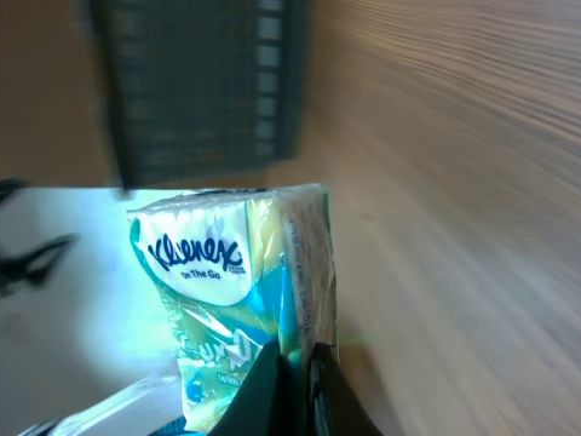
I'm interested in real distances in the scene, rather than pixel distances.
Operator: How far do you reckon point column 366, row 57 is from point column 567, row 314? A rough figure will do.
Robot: about 27 cm
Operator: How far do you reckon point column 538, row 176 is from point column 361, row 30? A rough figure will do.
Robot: about 25 cm
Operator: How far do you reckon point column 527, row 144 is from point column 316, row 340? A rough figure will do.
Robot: about 15 cm
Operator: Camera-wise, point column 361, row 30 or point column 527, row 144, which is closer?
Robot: point column 527, row 144
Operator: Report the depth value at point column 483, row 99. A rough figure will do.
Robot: about 21 cm
